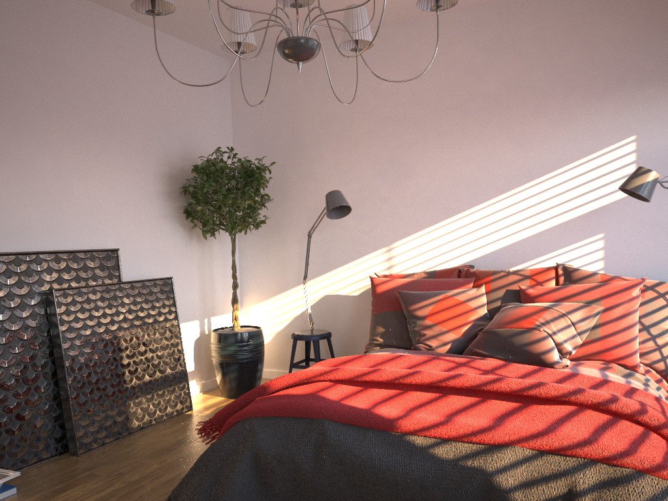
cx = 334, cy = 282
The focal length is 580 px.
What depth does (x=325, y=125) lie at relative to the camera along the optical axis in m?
4.87

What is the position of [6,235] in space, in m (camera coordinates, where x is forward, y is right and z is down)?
(3.38, -1.91, -0.27)

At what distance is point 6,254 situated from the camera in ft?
10.7

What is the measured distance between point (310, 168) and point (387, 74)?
1001 mm

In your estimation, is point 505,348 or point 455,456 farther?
point 505,348

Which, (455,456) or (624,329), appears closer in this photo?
(455,456)

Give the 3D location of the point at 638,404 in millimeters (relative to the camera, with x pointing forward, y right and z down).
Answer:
(2226, 1175, 470)

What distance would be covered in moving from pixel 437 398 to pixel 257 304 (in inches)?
121

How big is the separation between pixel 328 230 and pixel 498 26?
2022mm

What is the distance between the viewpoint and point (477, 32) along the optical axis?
4.25 m

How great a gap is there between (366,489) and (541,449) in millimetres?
689

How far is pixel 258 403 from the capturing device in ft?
9.16

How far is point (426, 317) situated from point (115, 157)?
8.01ft

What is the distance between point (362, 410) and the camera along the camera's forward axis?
2.47 metres

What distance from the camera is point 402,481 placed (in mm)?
2220

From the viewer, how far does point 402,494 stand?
2220 mm

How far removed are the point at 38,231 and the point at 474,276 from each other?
9.48 feet

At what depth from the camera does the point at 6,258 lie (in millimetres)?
3291

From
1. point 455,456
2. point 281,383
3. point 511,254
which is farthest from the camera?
point 511,254

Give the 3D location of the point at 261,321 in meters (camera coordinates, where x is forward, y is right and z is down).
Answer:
(5.32, -0.66, 0.36)

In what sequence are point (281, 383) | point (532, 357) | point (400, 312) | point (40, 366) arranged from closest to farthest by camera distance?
point (281, 383)
point (532, 357)
point (40, 366)
point (400, 312)

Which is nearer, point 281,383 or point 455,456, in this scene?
point 455,456

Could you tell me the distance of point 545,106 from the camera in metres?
4.08
